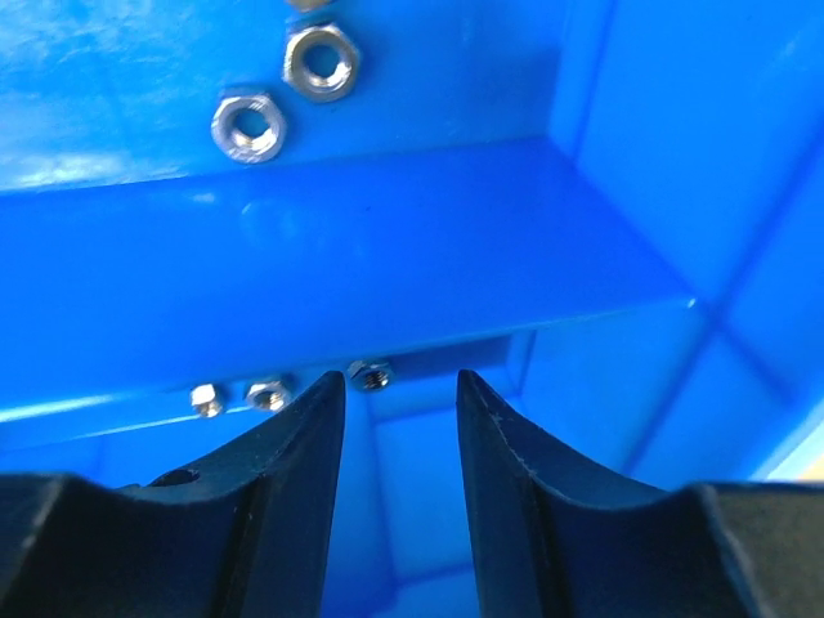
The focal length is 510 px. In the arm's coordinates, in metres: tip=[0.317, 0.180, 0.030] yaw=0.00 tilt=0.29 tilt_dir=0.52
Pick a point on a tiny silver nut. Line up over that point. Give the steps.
Tiny silver nut: pixel (245, 148)
Going straight down, the gripper lands at: (388, 349)
Error right in the picture ~ -0.030 m
Error up in the picture ~ 0.069 m
Picture right, in the arm's axes = (cos(yaw), sin(yaw)) = (cos(0.00), sin(0.00)) = (1.000, 0.000)
Picture up, in the arm's axes = (-sin(yaw), cos(yaw)) = (0.000, 1.000)
Move = error right * picture right + error up * picture up = -0.030 * (1.000, 0.000) + 0.069 * (0.000, 1.000) = (-0.030, 0.069) m
Target = tip + move = (0.317, 0.180) + (-0.030, 0.069) = (0.287, 0.249) m
Length of the move = sqrt((-0.030)**2 + 0.069**2) = 0.075 m
Lined up before moving (within 0.02 m)? 0.075 >= 0.02, so no
